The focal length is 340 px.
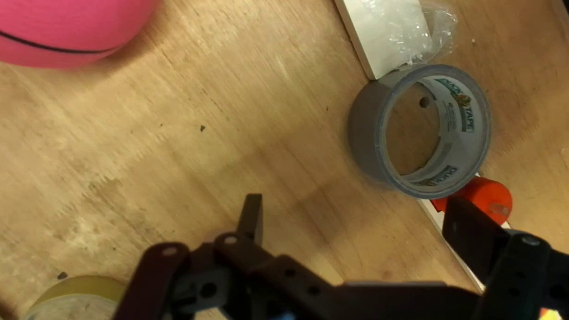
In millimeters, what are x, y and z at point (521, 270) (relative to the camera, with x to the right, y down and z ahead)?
(65, 30, 92)

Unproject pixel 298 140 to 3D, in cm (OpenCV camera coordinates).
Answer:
(1.1, -1.5, 25.5)

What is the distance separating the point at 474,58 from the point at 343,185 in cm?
14.8

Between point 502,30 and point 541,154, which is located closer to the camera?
point 502,30

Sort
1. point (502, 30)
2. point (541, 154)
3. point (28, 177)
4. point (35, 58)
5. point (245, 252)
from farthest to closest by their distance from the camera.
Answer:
point (541, 154), point (502, 30), point (28, 177), point (35, 58), point (245, 252)

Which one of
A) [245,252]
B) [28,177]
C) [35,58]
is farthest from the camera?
[28,177]

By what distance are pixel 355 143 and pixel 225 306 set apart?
166mm

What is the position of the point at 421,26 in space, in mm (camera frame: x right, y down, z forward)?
(99, -97, 245)

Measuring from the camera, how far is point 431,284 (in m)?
0.097

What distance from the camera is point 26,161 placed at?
8.76 inches

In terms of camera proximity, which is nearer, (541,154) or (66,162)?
(66,162)

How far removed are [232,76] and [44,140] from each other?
12.8 centimetres

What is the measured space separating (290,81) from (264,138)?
46mm

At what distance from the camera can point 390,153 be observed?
27.1 centimetres

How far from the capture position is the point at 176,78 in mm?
232

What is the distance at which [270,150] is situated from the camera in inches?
9.93

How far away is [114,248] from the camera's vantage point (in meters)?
0.242

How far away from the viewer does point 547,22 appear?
281 millimetres

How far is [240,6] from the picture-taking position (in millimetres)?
233

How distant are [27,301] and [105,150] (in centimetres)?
11.7

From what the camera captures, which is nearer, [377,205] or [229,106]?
[229,106]

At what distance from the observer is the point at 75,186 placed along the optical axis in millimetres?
231

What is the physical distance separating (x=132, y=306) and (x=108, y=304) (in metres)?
0.178
